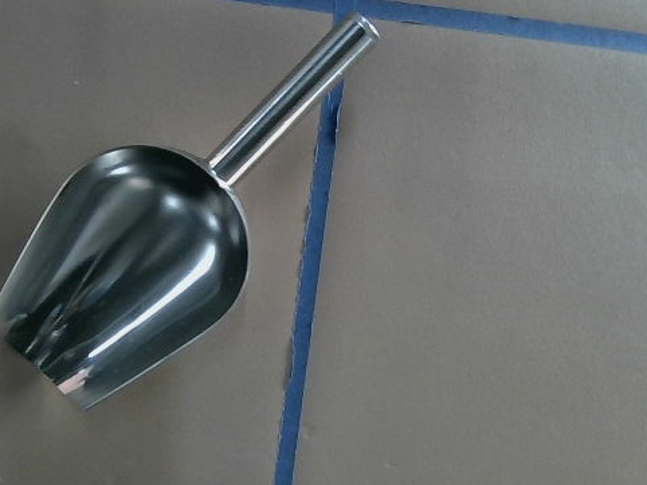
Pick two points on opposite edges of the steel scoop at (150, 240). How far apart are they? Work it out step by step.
True size ~ 23.4 cm
Endpoints: (32, 360), (368, 23)
Apparent size = sqrt((368 - 32)**2 + (360 - 23)**2) = 476 px
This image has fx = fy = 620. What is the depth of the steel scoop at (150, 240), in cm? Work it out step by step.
Distance from the camera = focal length * true size / apparent size = 620 * 23.4 / 476 = 30.5 cm
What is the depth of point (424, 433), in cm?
34.4
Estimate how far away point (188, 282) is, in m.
0.300
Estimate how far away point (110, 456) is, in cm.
34.1
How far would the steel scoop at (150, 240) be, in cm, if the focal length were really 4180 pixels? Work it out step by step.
Distance from the camera = focal length * true size / apparent size = 4180 * 23.4 / 476 = 205.5 cm
